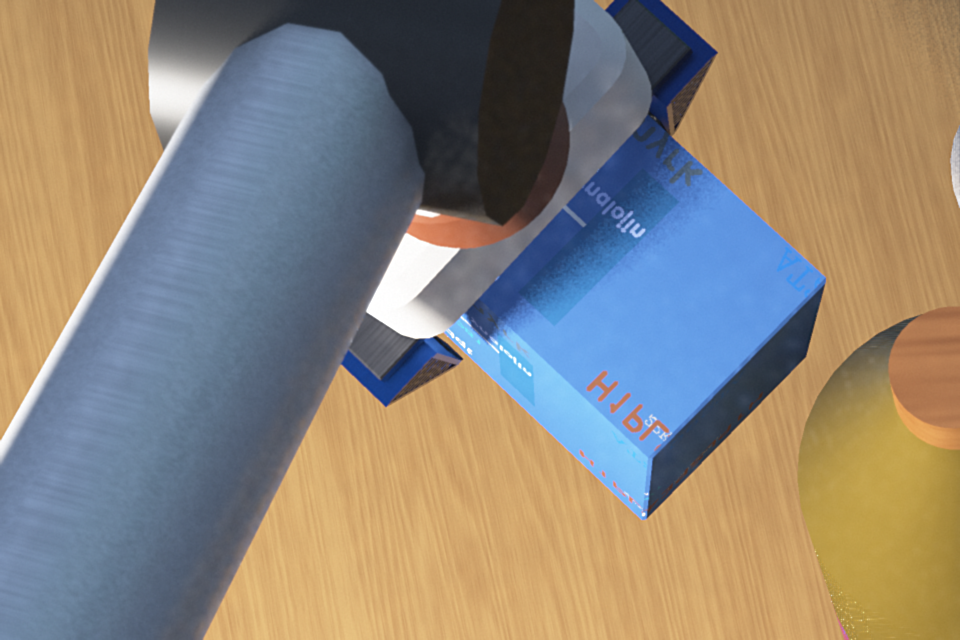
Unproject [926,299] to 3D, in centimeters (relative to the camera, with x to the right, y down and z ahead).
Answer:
(14.7, -0.7, 114.2)

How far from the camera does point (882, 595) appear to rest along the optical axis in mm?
864

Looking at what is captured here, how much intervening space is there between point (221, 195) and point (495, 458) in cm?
56.2

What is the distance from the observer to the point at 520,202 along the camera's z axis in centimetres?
65.0

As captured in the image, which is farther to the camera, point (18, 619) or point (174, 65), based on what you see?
point (174, 65)

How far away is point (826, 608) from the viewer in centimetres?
111.2

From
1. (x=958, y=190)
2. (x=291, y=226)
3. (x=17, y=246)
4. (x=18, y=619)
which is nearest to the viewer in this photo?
(x=18, y=619)

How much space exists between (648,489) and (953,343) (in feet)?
0.387

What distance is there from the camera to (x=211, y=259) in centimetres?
58.5

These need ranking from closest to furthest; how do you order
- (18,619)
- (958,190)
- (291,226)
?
(18,619) → (291,226) → (958,190)

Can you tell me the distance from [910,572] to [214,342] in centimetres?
31.9

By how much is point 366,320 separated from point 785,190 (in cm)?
37.4

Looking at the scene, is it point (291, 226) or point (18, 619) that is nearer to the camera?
point (18, 619)

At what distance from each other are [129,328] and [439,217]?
146mm

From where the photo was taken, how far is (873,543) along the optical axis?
85.6 centimetres

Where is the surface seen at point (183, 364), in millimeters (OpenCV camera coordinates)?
(-49, 7, 573)

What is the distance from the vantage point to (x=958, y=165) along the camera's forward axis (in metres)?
1.106

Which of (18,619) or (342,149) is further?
(342,149)

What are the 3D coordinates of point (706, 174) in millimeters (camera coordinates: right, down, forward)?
(57, -37, 878)

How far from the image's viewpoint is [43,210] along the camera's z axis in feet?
3.979

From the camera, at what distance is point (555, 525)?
113.8 cm

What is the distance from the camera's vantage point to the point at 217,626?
114.8cm
